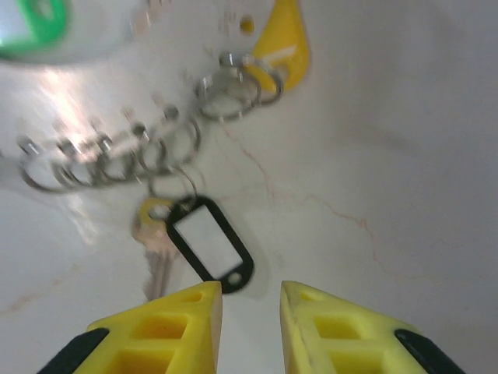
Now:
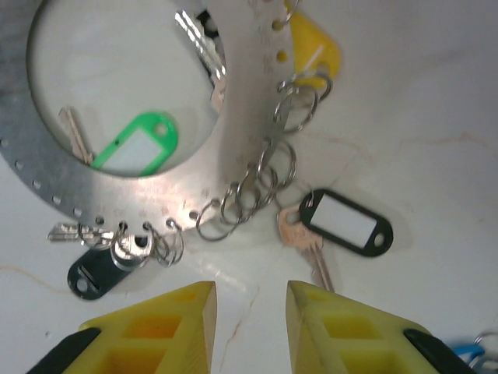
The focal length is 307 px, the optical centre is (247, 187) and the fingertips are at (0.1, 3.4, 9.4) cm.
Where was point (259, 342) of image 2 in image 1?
[41, 328]
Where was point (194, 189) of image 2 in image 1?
[44, 113]
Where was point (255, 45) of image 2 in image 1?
out of view
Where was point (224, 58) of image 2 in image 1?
out of view
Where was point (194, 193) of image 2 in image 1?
[40, 117]
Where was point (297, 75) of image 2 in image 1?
[251, 60]
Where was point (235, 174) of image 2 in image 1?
[113, 126]
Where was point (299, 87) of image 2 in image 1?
[245, 75]
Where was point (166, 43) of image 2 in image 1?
out of view
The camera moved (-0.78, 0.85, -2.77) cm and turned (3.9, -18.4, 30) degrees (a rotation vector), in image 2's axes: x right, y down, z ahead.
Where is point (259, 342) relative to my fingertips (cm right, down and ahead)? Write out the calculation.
Same point in image 1: (41, 328)
Lens distortion: small
Without the rotation = (41, 328) rotated by (-3.9, 18.4, -30) degrees = (244, 392)
Disparity in y = 392 − 342 = 50 px
Pixels from centre = 392 − 187 = 205 px
Depth = (focal length × move down − pixels from centre × move ahead) / disparity = (307 × 0.85 − 205 × (-2.77)) / 50 = (260.95 − (-567.85)) / 50 = 828.8 / 50 = 16.6 cm
Right of the camera = (x − centre x) × depth / focal length = (259 − 247) × 16.6 / 307 = 0.6 cm
Down from the camera = (y − centre y) × depth / focal length = (342 − 187) × 16.6 / 307 = 8.4 cm
From the fingertips = (right, down, depth) − fingertips = (0.6, 8.4, 16.6) − (0.1, 3.4, 9.4) = (0.5, 5.0, 7.2) cm
Would the fingertips close on that exact spot? no
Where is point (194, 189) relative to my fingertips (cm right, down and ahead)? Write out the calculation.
Same point in image 1: (44, 113)
Lens distortion: small
Without the rotation = (44, 113) rotated by (-3.9, 18.4, -30) degrees = (158, 215)
Disparity in x = 158 − 194 = -36 px
Pixels from centre = 158 − 247 = -89 px
Depth = (focal length × move right − pixels from centre × move ahead) / disparity = (307 × (-0.78) − (-89) × (-2.77)) / (-36) = (-239.46 − 246.53) / (-36) = -485.99 / (-36) = 13.5 cm
Right of the camera = (x − centre x) × depth / focal length = (194 − 247) × 13.5 / 307 = -2.3 cm
Down from the camera = (y − centre y) × depth / focal length = (189 − 187) × 13.5 / 307 = 0.1 cm
From the fingertips = (right, down, depth) − fingertips = (-2.3, 0.1, 13.5) − (0.1, 3.4, 9.4) = (-2.4, -3.3, 4.1) cm
Would the fingertips close on that exact spot? no
